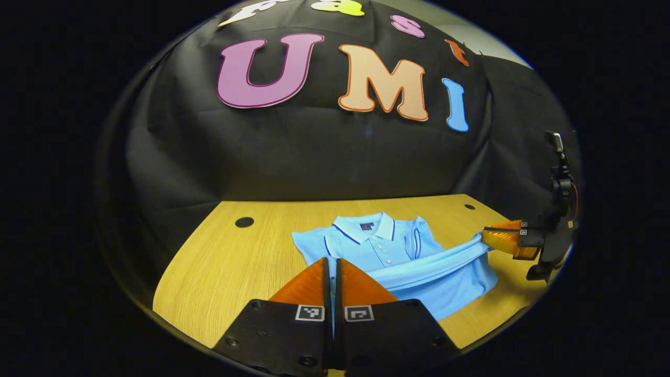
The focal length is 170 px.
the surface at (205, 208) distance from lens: 42 centimetres.
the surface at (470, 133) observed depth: 50 centimetres.
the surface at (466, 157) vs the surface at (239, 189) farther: The surface at (466, 157).
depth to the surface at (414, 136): 47 centimetres.
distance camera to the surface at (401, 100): 42 centimetres.
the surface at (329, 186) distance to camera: 49 centimetres.
